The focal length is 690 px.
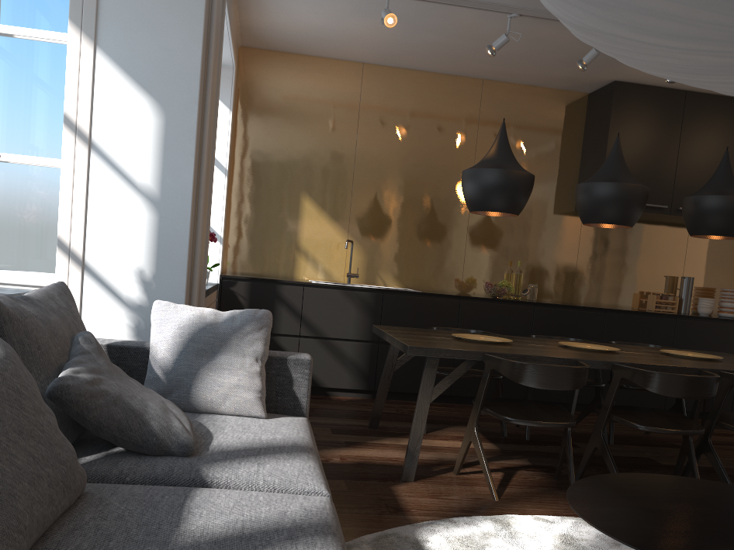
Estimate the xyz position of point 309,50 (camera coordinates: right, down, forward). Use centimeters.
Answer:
(-48, -186, 585)

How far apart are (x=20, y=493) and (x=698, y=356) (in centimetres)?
408

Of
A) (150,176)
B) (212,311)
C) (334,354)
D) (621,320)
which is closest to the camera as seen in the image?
(212,311)

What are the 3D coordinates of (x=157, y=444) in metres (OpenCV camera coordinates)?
(-0.61, 0.49, 1.95)

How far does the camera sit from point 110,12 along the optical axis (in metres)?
3.03

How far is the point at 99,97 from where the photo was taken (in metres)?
3.03

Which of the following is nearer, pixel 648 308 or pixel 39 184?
pixel 648 308

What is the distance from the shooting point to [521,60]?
564 centimetres

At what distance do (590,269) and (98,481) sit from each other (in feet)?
17.9

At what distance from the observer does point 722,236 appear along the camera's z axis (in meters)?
4.07

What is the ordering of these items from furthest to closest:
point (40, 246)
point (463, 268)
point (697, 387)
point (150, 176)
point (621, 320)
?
point (40, 246) > point (463, 268) > point (621, 320) > point (697, 387) > point (150, 176)

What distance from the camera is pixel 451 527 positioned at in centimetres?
275

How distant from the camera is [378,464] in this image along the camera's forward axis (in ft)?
11.8

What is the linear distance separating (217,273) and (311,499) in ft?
12.6

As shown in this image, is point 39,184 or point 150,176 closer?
point 150,176

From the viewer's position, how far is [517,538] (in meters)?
2.69

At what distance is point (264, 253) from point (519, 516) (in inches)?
142

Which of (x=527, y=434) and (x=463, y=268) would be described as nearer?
(x=527, y=434)

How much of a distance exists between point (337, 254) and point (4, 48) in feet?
59.6

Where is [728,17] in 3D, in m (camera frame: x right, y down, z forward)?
(0.55, -0.39, 1.08)

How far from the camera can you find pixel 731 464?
172 inches

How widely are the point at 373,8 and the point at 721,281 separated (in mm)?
4244

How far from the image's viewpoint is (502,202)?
12.5ft
